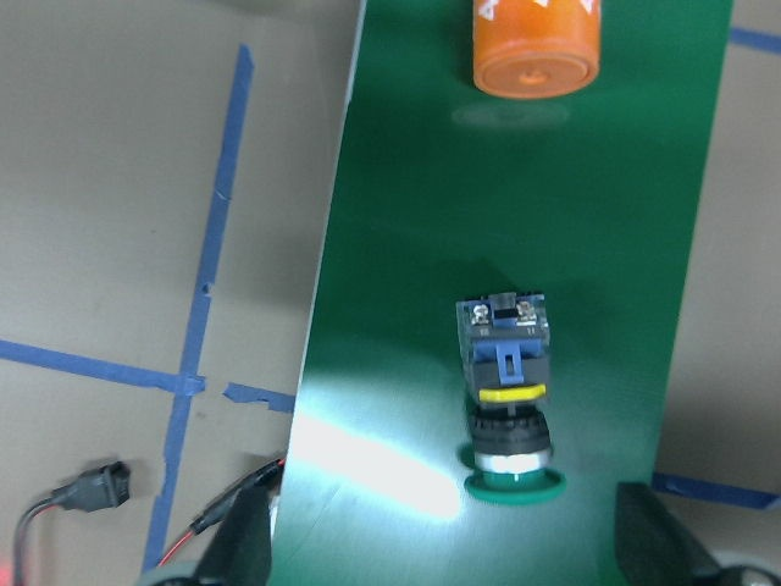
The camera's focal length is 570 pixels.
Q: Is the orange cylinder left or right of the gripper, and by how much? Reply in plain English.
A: Should be 3.7 centimetres right.
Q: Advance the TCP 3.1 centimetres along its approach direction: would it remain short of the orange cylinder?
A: yes
